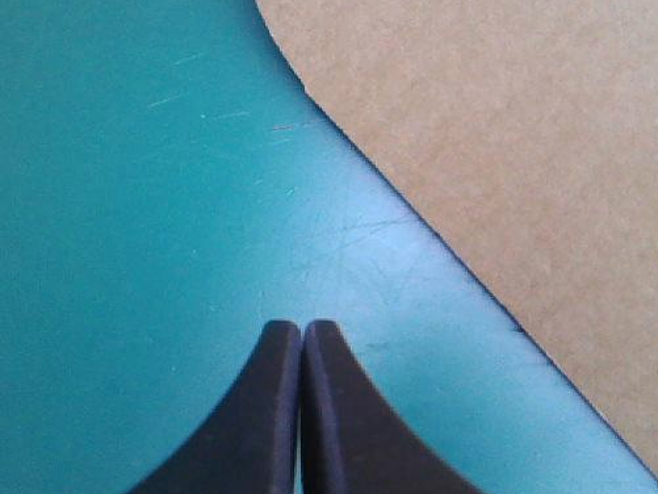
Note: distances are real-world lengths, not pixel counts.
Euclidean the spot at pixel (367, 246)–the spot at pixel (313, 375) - 14 centimeters
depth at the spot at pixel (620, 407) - 21 centimeters
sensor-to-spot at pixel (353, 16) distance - 24 centimeters
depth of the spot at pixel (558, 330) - 22 centimeters
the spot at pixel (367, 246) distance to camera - 23 centimeters
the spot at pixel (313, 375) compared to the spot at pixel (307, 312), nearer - the spot at pixel (313, 375)
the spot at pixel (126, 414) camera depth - 24 centimeters
